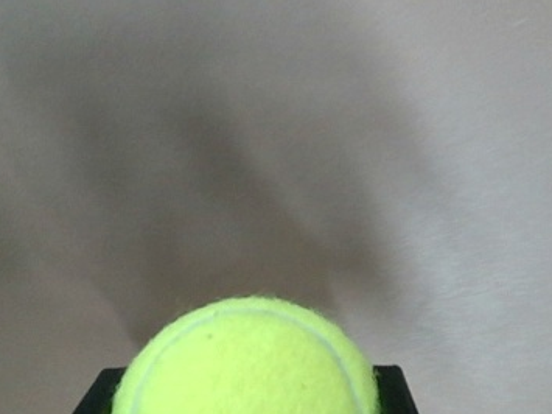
[request] What depth does the camera see the spot at pixel 103,30 at?
[reply] 0.199 m
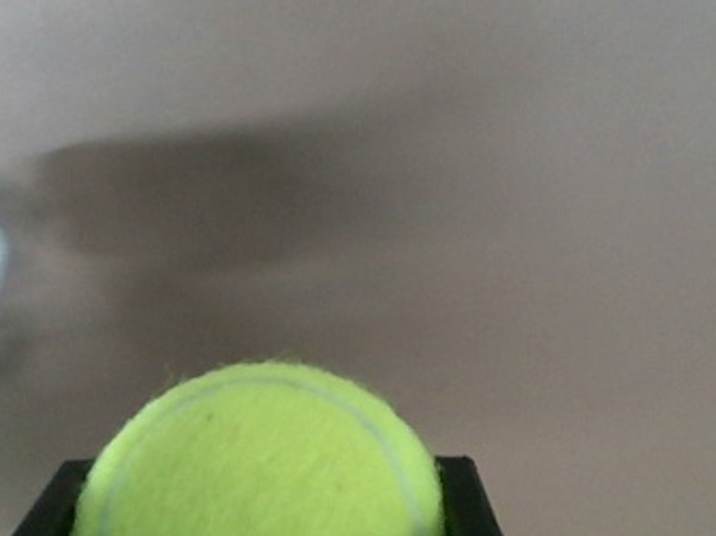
[request] What depth does the camera see the spot at pixel 92,524 at?
[reply] 0.132 m
